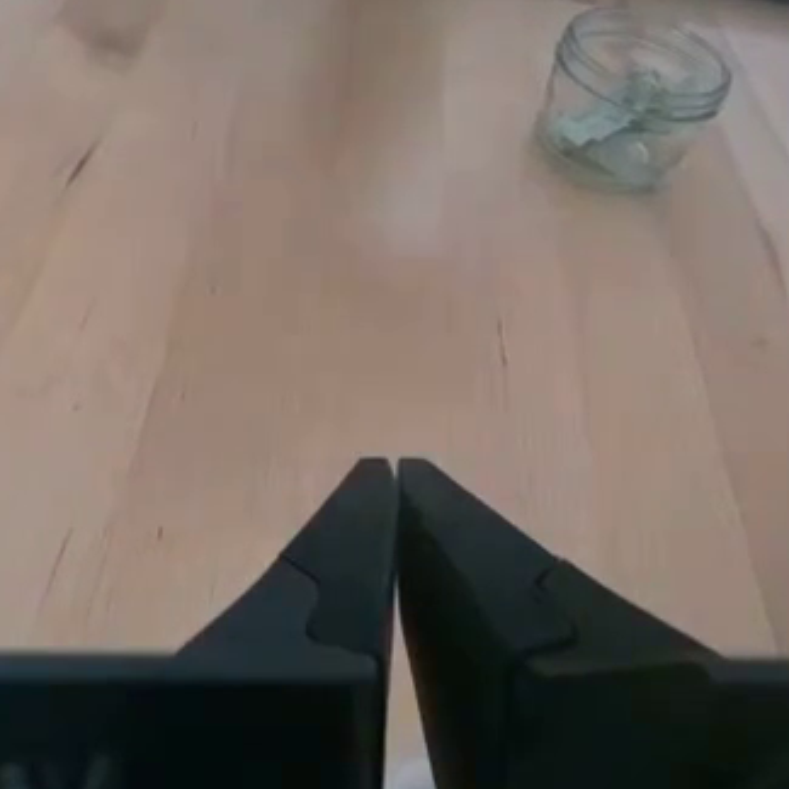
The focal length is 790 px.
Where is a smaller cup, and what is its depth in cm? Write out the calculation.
Location: (642, 76)
Edges: (604, 189), (657, 22)
Size in the image = sqrt((657 - 604)^2 + (189 - 22)^2) = 175 px
True size: about 7.8 cm
Distance = focal length * true size / size in the image = 790 * 7.8 / 175 = 35.2 cm
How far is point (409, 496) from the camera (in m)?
0.090
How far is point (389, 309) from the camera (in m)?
0.280
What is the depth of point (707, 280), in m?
0.317
